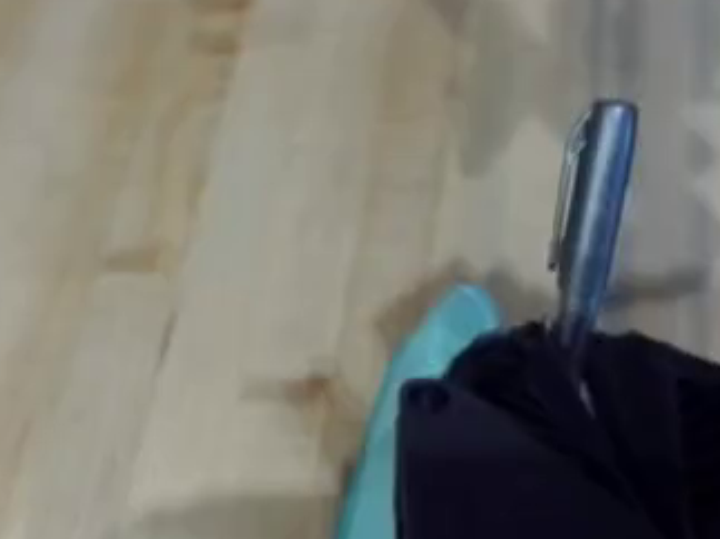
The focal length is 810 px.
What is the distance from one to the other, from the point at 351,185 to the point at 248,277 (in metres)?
0.08

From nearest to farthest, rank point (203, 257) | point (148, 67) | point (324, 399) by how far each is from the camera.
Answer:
point (324, 399)
point (203, 257)
point (148, 67)

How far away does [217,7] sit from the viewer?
520 millimetres

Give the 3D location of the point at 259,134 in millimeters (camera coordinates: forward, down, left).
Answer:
(487, -80, 59)

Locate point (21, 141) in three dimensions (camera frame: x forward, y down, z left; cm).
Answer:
(48.1, -7.4, 19.7)

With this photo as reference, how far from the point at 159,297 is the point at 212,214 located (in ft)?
0.18

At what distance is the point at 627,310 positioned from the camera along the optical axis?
1.477ft

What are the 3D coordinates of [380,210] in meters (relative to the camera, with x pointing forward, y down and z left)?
(0.470, -0.034, -0.012)

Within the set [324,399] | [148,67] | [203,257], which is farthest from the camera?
[148,67]

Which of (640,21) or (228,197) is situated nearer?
(228,197)

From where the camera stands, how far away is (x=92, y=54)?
1.654 feet

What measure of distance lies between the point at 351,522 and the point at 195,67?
0.29 metres

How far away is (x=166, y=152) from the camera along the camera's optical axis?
48.1 cm

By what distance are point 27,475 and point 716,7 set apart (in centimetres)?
50.2

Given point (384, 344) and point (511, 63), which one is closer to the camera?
point (384, 344)

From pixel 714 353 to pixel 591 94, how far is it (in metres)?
0.17

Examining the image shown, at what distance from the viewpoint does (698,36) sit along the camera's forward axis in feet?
1.71

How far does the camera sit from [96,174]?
1.555 ft

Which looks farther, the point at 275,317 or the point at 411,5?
the point at 411,5

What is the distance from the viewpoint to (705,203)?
1.564 ft

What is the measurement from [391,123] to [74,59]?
19.7 centimetres

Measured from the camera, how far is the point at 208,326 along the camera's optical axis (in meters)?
0.44

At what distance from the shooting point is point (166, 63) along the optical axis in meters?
0.50
